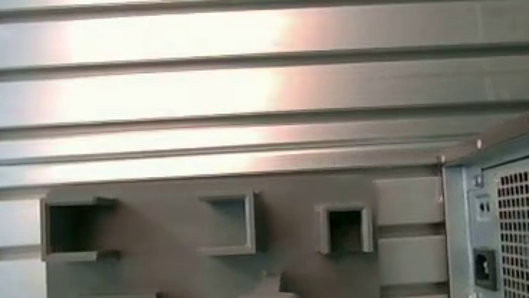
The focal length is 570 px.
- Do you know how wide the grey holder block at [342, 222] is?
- The grey holder block at [342, 222] measures 0.03 m across.
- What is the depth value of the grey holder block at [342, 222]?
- In this image, the depth of the grey holder block at [342, 222] is roughly 0.36 m.
